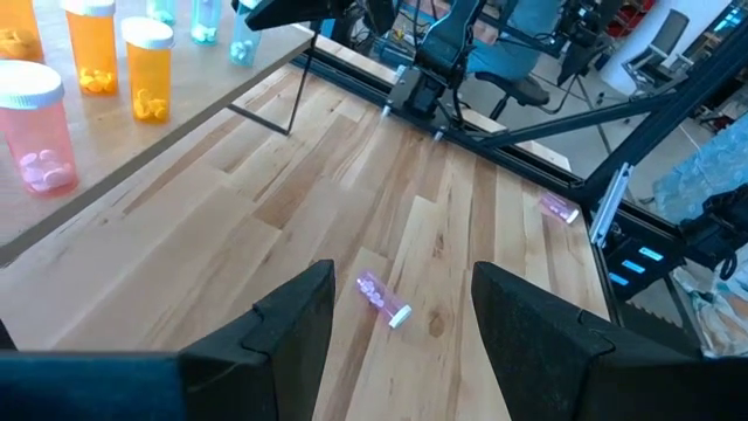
Query: Compute the displacement from the fingertips to the pink medicine bottle at (35, 133) in the end-effector frame. Use a full sentence.
Result: The move that takes the tool tip to the pink medicine bottle at (35, 133), in its own frame, is 16.7 cm to the left, 3.1 cm up and 7.7 cm forward.
